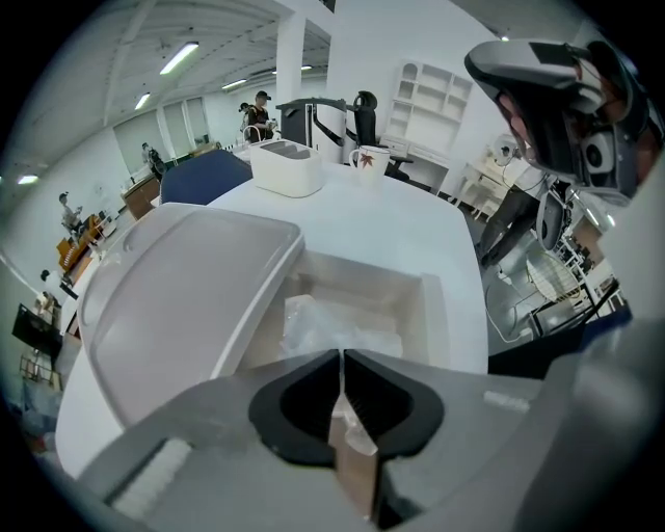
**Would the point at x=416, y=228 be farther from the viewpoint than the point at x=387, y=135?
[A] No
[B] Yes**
A

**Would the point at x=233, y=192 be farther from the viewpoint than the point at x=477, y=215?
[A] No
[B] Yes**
A

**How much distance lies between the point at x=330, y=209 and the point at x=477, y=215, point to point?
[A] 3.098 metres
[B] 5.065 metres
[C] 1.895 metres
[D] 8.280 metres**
A

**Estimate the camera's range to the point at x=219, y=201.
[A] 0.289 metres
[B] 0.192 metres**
A

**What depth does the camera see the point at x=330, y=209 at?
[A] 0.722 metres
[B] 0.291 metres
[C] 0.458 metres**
B

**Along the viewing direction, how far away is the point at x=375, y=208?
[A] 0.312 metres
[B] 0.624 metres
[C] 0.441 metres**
A

